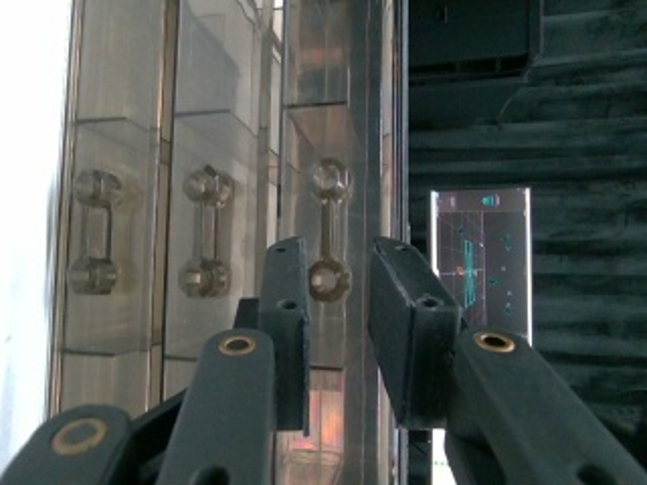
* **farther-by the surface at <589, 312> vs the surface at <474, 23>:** 0.46 m
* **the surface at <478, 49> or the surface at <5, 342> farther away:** the surface at <478, 49>
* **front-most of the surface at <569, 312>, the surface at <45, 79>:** the surface at <45, 79>
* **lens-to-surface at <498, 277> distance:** 1.68 m
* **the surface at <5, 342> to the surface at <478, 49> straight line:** 1.60 m
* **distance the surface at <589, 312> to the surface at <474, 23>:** 1.27 m
